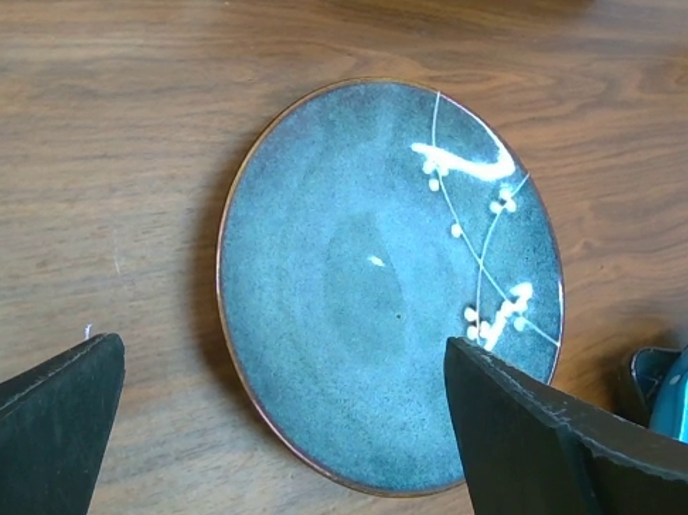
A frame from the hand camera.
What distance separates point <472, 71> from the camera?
36.0 cm
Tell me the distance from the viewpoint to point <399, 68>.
33.0 cm
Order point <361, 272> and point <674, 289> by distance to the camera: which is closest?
point <361, 272>
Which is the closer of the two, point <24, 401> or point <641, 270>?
point <24, 401>
